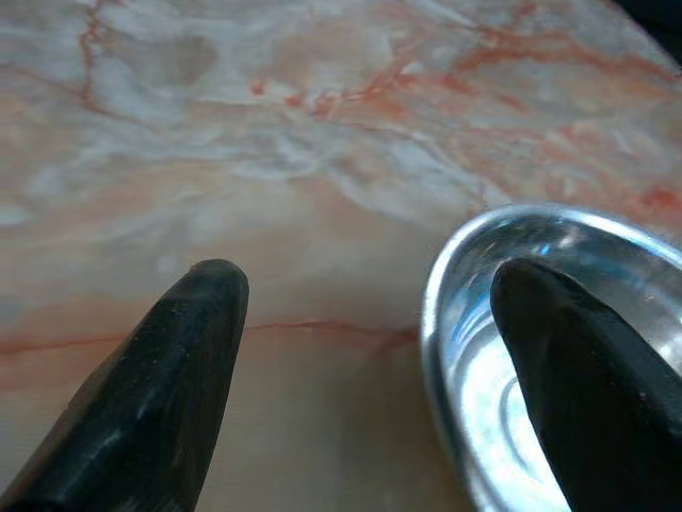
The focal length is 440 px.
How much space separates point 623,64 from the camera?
0.464m

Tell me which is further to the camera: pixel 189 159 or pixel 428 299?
pixel 189 159

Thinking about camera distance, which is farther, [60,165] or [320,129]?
[320,129]

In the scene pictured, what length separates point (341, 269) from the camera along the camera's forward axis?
192 millimetres

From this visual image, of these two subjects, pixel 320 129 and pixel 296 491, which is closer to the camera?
pixel 296 491

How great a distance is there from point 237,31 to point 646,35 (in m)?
0.551

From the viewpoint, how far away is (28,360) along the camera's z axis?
0.139 meters

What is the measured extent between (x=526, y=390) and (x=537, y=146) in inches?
10.32

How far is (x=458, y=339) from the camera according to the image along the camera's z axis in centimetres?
15.9

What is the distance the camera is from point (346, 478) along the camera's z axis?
0.137 m

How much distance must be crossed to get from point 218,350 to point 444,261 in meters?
0.090

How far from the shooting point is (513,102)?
33.8cm

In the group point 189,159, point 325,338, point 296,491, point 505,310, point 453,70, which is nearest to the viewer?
point 505,310

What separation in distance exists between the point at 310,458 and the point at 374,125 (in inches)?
7.83

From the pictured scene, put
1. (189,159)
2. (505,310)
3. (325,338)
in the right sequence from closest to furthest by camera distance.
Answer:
1. (505,310)
2. (325,338)
3. (189,159)

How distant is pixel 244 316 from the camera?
3.88 inches

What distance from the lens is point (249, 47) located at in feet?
0.967

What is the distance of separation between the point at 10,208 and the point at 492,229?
0.623 feet

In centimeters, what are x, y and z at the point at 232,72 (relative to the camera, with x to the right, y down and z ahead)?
(-7.0, -11.5, 27.1)

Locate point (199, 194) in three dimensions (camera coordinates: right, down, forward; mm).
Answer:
(-67, -28, 201)

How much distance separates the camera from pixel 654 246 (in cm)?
16.6

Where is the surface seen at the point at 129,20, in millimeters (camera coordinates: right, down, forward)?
(-141, -153, 280)

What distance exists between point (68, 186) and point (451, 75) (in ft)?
0.918
